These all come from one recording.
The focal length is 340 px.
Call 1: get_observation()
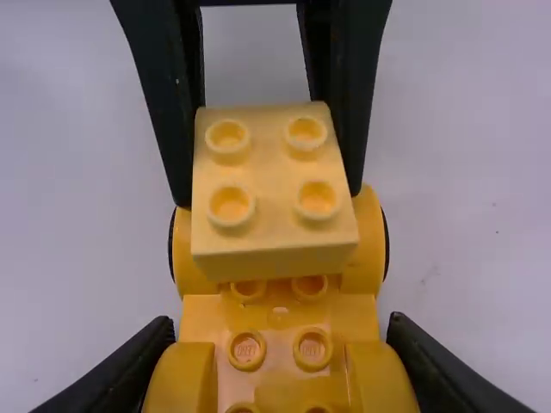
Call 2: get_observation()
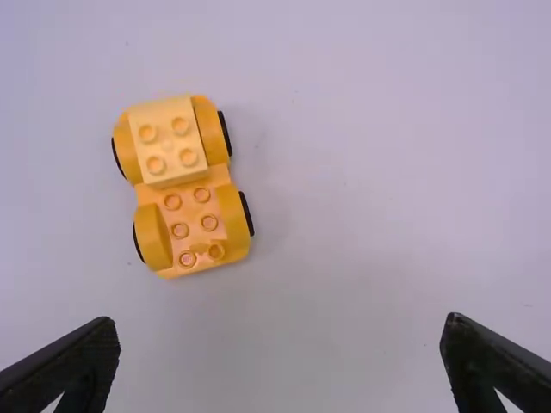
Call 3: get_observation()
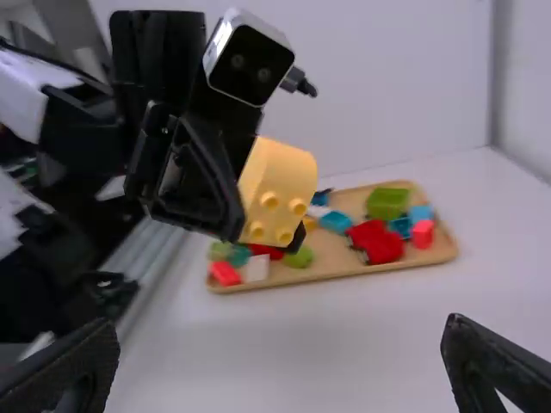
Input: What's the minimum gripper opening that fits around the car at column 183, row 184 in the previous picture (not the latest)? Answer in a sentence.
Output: The estimated width of the car at column 183, row 184 in the previous picture (not the latest) is 51mm.
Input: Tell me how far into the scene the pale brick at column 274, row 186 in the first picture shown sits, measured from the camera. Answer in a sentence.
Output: From the lens, the pale brick at column 274, row 186 in the first picture shown is about 72mm away.
